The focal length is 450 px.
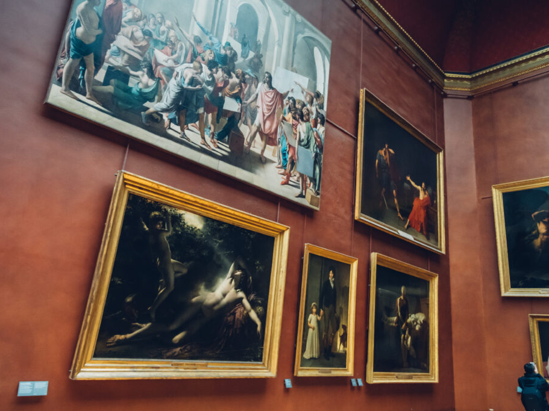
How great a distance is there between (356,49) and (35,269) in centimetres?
758

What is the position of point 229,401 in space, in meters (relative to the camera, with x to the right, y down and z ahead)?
(-0.57, 2.52, 5.83)

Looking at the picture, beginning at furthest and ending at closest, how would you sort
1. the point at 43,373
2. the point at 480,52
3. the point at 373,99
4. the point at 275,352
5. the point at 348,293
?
the point at 480,52, the point at 373,99, the point at 348,293, the point at 275,352, the point at 43,373

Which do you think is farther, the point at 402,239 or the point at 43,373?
the point at 402,239

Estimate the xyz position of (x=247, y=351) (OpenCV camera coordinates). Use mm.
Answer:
(-361, 1953, 6073)

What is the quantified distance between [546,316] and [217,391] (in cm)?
736

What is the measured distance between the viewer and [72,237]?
4.83 metres

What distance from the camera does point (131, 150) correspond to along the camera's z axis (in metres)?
5.50

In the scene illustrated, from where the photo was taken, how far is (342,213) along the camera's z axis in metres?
8.17

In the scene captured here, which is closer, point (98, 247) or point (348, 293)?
point (98, 247)

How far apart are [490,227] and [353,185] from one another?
174 inches

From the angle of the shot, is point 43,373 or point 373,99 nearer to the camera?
point 43,373

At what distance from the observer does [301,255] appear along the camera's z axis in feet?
23.7

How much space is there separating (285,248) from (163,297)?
2100mm

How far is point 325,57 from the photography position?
845 centimetres

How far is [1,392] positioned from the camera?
13.7 ft

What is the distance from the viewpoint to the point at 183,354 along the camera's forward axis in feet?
17.6

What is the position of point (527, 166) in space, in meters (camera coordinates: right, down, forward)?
(6.01, -0.93, 10.71)

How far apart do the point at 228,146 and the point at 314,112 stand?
86.7 inches

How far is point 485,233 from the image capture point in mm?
10870

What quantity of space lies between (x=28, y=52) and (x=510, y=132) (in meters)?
10.6

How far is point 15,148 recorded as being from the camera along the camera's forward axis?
15.2 ft

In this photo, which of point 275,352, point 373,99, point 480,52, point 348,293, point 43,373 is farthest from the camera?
point 480,52
